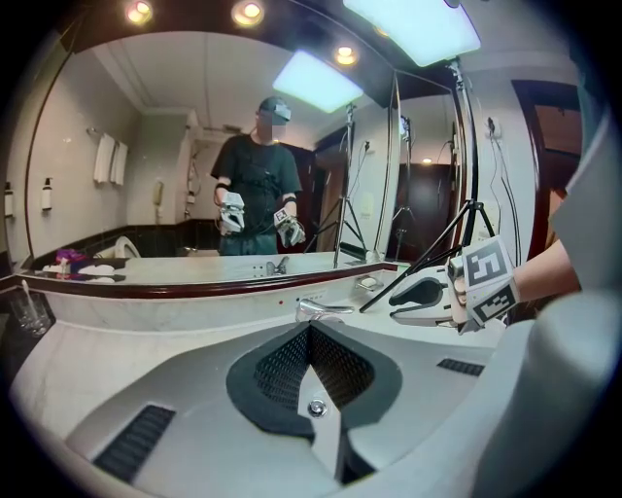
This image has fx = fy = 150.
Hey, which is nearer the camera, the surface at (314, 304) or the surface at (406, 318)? the surface at (406, 318)
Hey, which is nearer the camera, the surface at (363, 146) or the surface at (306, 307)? the surface at (306, 307)
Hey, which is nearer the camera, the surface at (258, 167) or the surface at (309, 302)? the surface at (309, 302)
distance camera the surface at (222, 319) 31.2 centimetres
